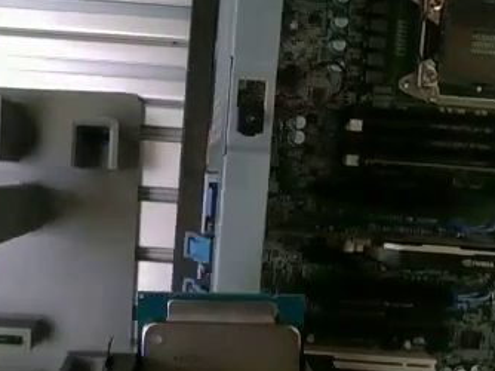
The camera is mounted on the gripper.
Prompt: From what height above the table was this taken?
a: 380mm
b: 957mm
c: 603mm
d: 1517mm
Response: a: 380mm

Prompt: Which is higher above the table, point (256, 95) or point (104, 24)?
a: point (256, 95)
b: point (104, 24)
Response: a: point (256, 95)

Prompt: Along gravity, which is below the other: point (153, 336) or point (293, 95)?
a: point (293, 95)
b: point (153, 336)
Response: a: point (293, 95)

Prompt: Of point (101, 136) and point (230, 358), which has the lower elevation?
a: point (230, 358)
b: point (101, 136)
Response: b: point (101, 136)

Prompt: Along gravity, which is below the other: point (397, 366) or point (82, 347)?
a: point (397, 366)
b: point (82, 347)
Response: b: point (82, 347)

